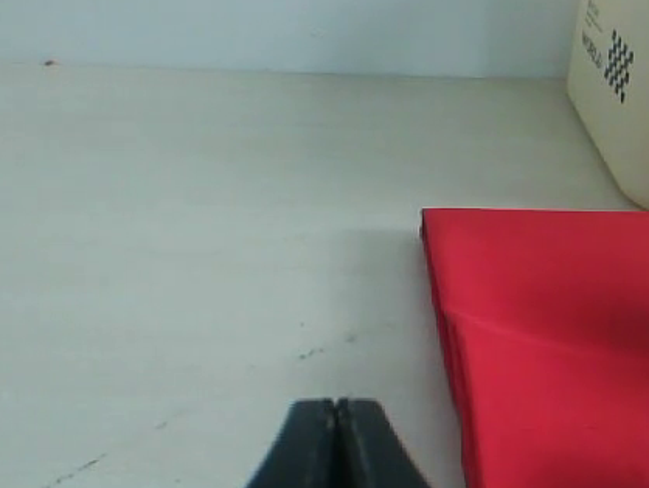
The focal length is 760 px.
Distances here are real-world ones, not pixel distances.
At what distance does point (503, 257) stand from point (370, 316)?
0.268ft

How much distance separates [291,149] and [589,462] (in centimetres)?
32.0

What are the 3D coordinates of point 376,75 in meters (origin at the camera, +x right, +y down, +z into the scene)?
(0.046, -0.148, 0.674)

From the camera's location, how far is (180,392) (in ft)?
1.179

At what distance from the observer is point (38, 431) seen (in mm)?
339

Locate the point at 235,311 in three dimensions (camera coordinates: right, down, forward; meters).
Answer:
(-0.048, 0.036, 0.407)

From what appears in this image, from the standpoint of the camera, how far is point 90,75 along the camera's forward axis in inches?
26.05

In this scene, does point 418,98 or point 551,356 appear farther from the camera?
point 418,98

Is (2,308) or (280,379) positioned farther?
(2,308)

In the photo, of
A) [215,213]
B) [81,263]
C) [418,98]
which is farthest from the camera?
[418,98]

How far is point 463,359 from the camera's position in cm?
35.4

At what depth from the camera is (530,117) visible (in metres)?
0.611

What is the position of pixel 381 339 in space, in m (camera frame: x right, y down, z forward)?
(0.029, 0.049, 0.391)

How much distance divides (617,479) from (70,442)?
23.0 cm

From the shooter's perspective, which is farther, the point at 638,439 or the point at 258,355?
the point at 258,355

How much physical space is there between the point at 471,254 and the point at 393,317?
0.058m

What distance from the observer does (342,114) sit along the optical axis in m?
0.609

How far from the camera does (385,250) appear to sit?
457mm

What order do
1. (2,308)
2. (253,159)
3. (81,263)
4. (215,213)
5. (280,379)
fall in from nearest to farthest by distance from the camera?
(280,379) < (2,308) < (81,263) < (215,213) < (253,159)

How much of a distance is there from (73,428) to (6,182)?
23.2cm

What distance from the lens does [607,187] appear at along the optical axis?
52.4 cm

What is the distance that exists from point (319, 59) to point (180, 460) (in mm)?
429

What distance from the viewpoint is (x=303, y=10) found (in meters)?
0.644
